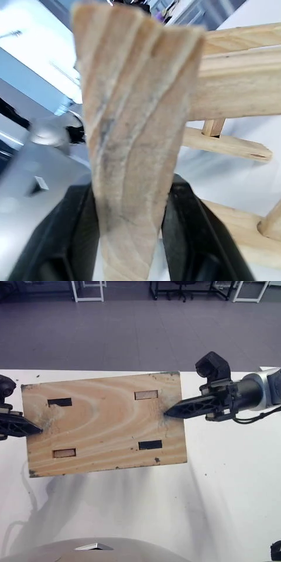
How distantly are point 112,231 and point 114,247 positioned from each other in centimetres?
1.2

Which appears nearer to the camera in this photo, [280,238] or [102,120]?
[102,120]

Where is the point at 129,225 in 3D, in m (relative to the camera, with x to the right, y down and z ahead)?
(-0.005, 0.036, 0.073)

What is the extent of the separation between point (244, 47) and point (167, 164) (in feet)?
0.650

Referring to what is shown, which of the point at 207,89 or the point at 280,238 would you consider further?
the point at 280,238

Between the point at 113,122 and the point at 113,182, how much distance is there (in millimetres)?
22

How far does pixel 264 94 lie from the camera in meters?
0.070

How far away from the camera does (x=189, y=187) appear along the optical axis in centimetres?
7.1

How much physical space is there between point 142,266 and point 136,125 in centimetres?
7.3

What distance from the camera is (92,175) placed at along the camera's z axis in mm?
68

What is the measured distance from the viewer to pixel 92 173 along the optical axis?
0.067m

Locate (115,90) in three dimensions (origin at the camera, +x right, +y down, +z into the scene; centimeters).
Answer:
(-0.8, -1.6, 5.9)

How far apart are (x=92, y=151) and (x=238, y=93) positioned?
60 millimetres

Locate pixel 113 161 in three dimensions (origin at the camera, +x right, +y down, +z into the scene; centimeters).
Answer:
(-1.0, 0.8, 6.3)

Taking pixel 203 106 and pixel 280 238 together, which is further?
pixel 280 238

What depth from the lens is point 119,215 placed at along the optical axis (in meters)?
0.071

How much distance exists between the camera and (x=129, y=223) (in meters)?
0.072

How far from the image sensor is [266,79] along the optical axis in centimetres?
6.9

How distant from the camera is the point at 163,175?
6.4cm

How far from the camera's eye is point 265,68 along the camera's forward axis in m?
0.068
